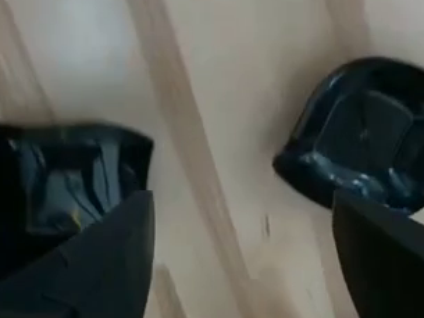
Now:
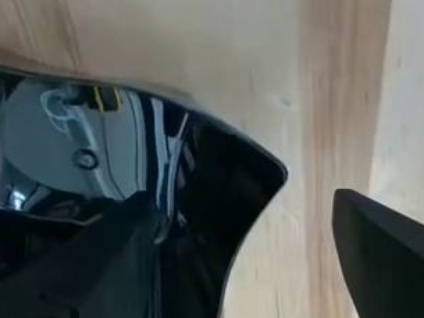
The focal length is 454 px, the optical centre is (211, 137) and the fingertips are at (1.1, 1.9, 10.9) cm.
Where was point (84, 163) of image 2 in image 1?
[72, 186]
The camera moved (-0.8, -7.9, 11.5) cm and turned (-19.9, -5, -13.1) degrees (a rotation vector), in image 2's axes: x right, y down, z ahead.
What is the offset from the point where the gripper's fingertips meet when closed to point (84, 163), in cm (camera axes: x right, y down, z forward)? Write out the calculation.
In image 1: (72, 186)
Lens distortion: small
Without the rotation = (72, 186) rotated by (19.9, 5, 13.1) degrees = (121, -1)
Shift in y = -1 - 163 = -164 px
Pixels from centre = -1 - 137 = -138 px
Depth = (focal length * move down - pixels from centre * move ahead) / shift = (454 * (-7.9) - (-138) * 11.5) / (-164) = (-3586.6 - (-1587)) / (-164) = -1999.6 / (-164) = 12.2 cm
Right of the camera = (x - centre x) * depth / focal length = (84 - 211) * 12.2 / 454 = -3.4 cm
Down from the camera = (y - centre y) * depth / focal length = (163 - 137) * 12.2 / 454 = 0.7 cm
Offset = (right, down, depth) - fingertips = (-3.4, 0.7, 12.2) - (1.1, 1.9, 10.9) = (-4.5, -1.2, 1.3) cm
Between the fingers? no
